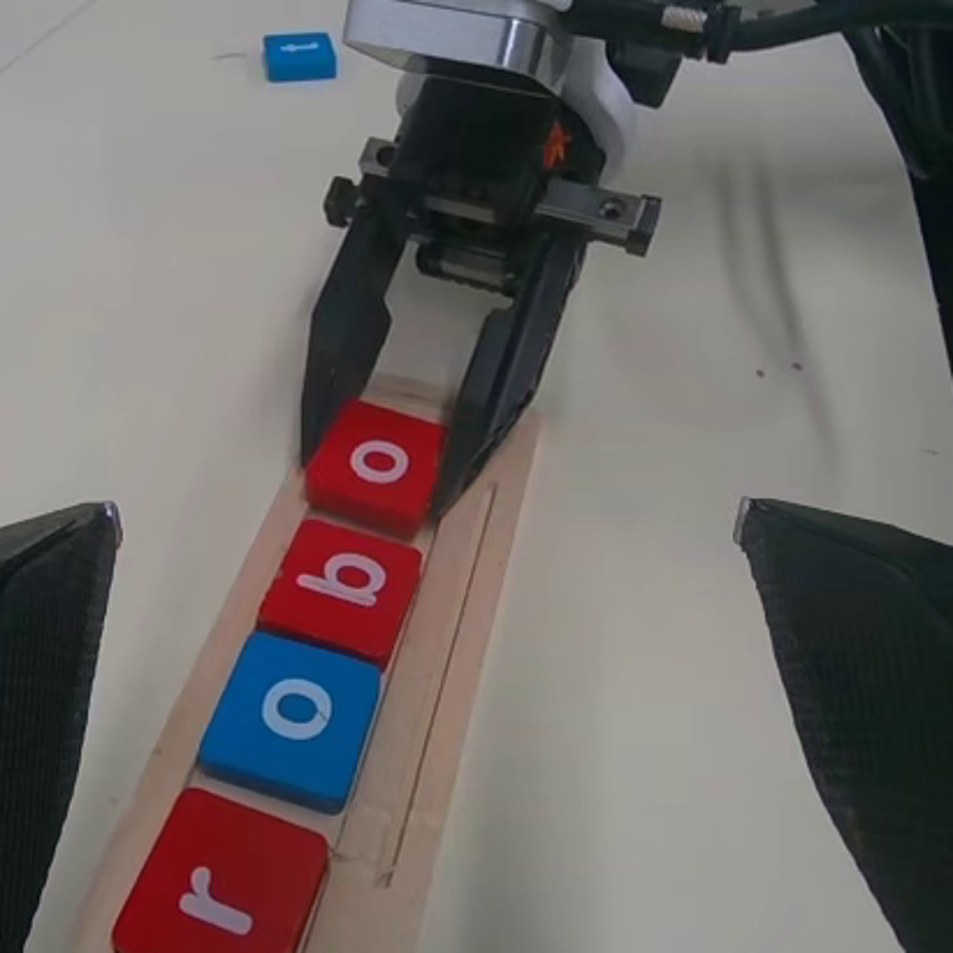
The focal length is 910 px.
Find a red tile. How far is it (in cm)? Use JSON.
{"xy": [221, 903], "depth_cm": 16.6}
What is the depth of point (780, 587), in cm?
9.5
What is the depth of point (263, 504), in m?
0.234
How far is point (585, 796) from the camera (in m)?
0.186
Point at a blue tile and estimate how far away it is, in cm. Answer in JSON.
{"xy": [293, 717], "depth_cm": 19.1}
